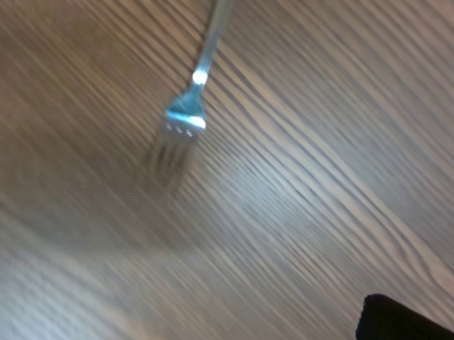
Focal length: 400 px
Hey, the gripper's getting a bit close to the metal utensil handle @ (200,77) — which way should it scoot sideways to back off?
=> left
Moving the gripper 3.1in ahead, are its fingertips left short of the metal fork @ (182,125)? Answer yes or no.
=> yes
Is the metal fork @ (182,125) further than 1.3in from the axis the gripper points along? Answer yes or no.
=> no
